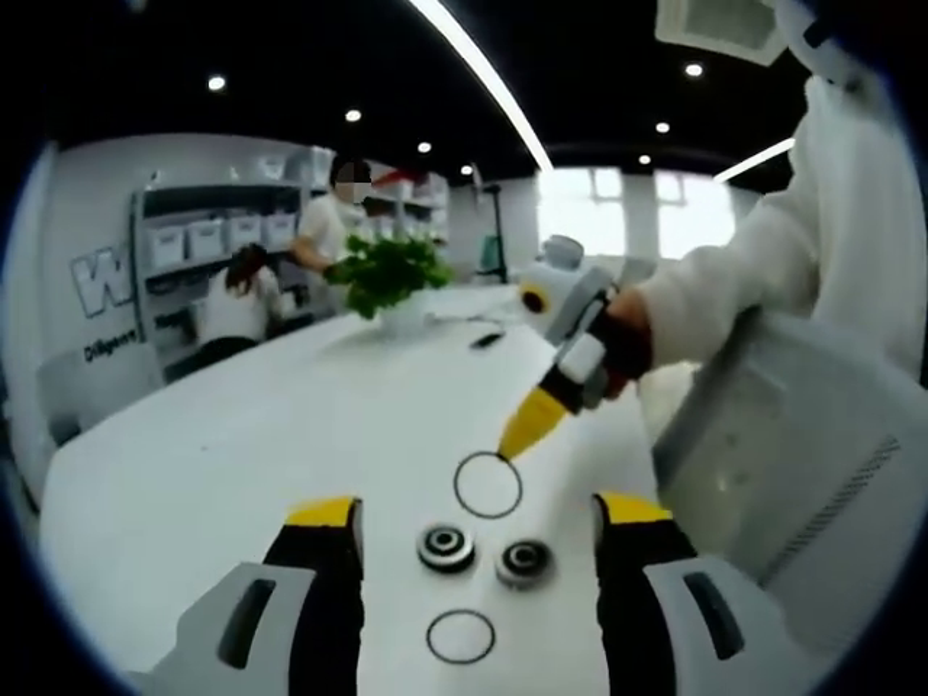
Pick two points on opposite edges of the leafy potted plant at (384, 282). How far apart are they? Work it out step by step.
Physical size ≈ 25.9 cm
Opposite edges: (363, 317), (411, 239)
Size in the image = √((411 - 363)² + (317 - 239)²) = 92 px
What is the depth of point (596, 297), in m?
0.229
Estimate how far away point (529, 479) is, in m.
0.289
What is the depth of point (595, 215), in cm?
447.6
